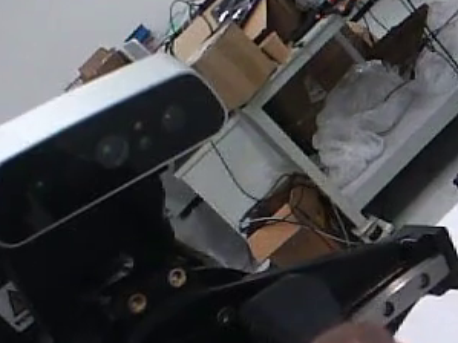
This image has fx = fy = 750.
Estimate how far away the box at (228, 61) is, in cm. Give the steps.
True span ≈ 19.3 cm
Edge pixels: (207, 40), (256, 90)
Apparent span = √((256 - 207)² + (90 - 40)²) = 70 px
Distance = focal length × true span / apparent span = 750 × 19.3 / 70 = 206.8 cm
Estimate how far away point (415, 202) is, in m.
2.173
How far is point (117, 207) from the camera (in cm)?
23.9
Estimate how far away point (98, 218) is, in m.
0.238
